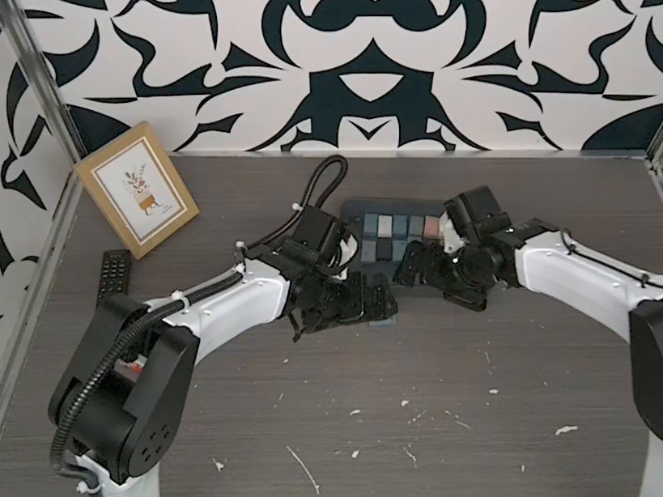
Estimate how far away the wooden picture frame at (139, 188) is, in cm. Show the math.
Actual size ≈ 13.4 cm
Opposite edges: (105, 210), (173, 167)
Size in the image = sqrt((173 - 105)^2 + (210 - 167)^2) = 80 px
Focal length ≈ 610 px
Distance = focal length * actual size / size in the image = 610 * 13.4 / 80 = 102.2 cm
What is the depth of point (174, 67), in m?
1.11
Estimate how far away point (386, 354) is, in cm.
95.7
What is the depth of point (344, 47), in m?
1.08
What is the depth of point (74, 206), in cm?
118.3
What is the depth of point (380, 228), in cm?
109.9
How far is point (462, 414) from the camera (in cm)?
90.6
